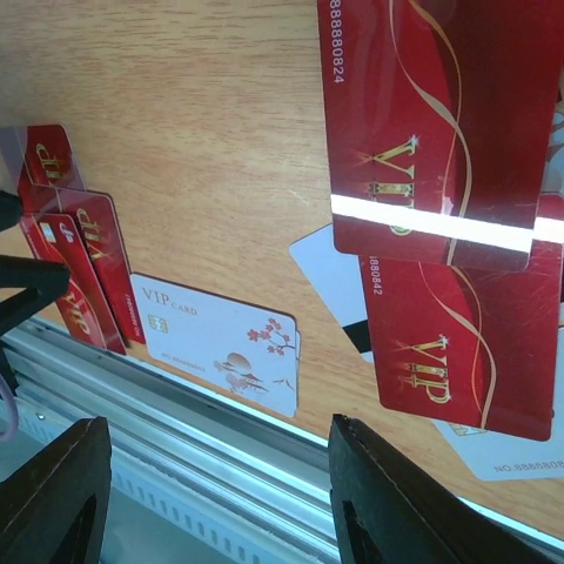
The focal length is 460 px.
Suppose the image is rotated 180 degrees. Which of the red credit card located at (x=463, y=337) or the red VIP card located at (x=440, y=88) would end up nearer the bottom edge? the red VIP card
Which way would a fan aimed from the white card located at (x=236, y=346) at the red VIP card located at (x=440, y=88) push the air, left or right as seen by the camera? right
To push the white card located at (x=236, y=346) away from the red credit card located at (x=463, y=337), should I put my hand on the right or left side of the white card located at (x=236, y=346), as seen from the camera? right
